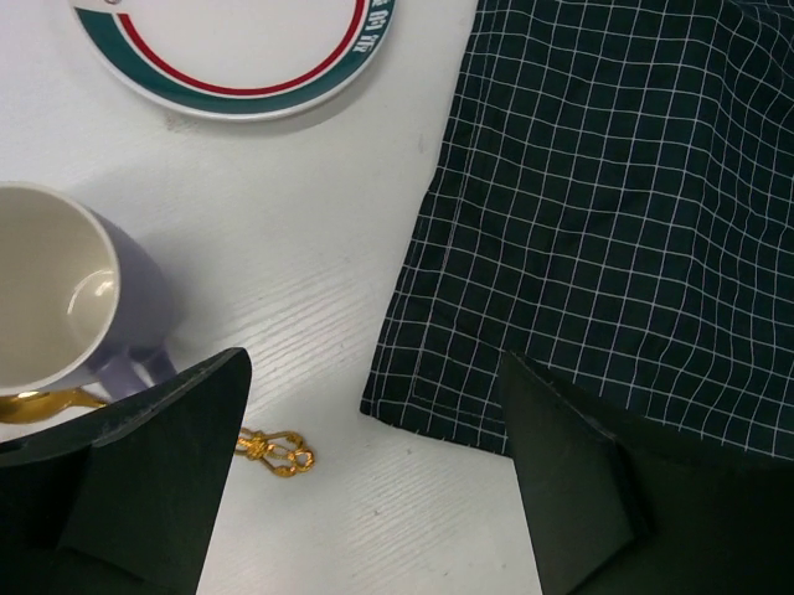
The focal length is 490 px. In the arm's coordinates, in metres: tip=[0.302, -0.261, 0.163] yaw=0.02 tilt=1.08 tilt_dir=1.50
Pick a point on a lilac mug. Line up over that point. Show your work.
Lilac mug: at (62, 298)
Going straight down, the gripper lands at: (346, 378)
Gap right in the picture ≈ -0.161 m
Gap up in the picture ≈ 0.043 m
Picture right, in the arm's axes = (cos(yaw), sin(yaw)) = (cos(0.02), sin(0.02)) = (1.000, 0.020)
Picture up, in the arm's axes = (-sin(yaw), cos(yaw)) = (-0.020, 1.000)
Move = gap right * picture right + gap up * picture up = -0.161 * (1.000, 0.020) + 0.043 * (-0.020, 1.000) = (-0.162, 0.040) m
Goal = tip + move = (0.302, -0.261) + (-0.162, 0.040) = (0.140, -0.221) m
Length of the move = sqrt((-0.162)^2 + 0.040^2) = 0.167 m
Lined up already (within 0.02 m)? 0.167 >= 0.02, so no
